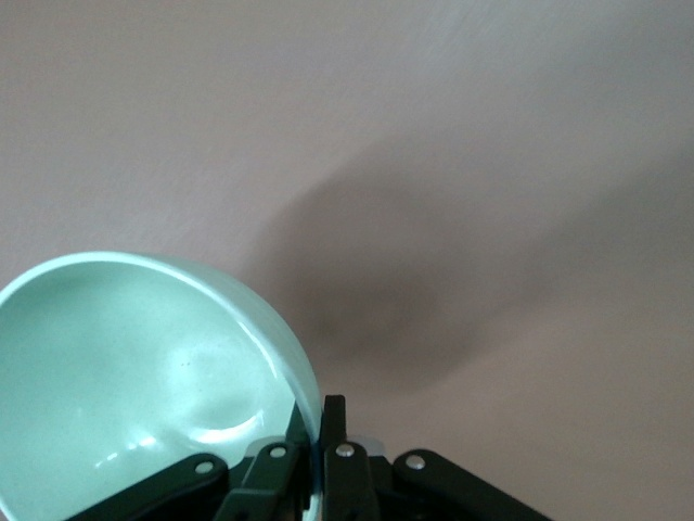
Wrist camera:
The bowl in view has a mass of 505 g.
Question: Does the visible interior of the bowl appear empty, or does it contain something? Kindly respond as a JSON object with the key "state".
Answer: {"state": "empty"}

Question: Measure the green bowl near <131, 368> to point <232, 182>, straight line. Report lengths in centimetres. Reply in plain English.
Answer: A straight line from the green bowl near <131, 368> to point <232, 182> would be 12.0cm long.

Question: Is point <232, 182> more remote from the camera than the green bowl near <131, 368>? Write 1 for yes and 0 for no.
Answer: 1

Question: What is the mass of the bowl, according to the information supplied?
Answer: 505 g

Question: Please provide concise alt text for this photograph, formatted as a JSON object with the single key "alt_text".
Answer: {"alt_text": "A glossy pale green bowl beside black gripper fingers, with soft shadows on a plain surface behind."}

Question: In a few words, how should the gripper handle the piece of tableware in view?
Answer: Grip the rim gently but securely.

